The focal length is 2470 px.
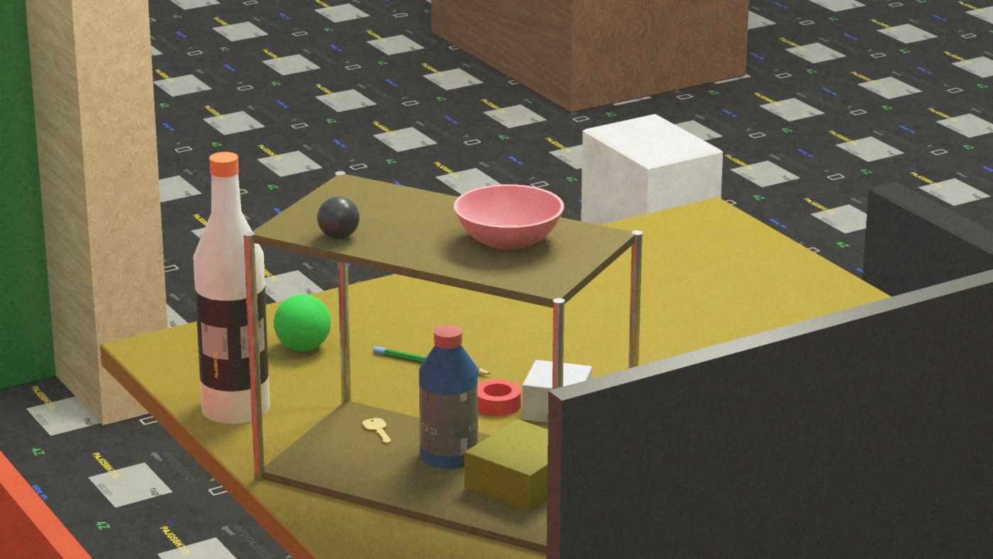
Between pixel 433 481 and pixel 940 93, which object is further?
pixel 940 93

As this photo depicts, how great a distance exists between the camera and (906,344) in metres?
2.112

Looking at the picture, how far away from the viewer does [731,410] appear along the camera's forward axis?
6.672ft

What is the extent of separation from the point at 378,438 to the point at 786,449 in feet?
2.305

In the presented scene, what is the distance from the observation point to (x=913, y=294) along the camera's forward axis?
2.116m

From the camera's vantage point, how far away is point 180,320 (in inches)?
187.41

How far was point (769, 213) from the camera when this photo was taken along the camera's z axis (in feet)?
17.198

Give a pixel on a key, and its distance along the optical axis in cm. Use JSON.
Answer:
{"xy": [377, 428], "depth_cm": 269.2}

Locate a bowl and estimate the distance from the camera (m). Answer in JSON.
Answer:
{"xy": [508, 215], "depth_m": 2.514}

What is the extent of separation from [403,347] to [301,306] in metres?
0.135

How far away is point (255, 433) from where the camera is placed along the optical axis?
8.490 ft

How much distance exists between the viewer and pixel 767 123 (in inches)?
225.57

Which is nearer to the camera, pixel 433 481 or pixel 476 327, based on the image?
pixel 433 481

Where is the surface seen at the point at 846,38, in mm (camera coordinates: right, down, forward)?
(888, -611, 6272)

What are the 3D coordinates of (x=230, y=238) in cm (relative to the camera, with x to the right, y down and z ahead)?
(-28.5, -4.4, 265.0)

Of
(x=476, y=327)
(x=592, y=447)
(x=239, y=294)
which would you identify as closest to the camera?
(x=592, y=447)

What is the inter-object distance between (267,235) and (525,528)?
39.6 centimetres

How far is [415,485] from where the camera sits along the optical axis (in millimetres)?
2584

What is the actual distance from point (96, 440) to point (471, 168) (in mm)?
1422
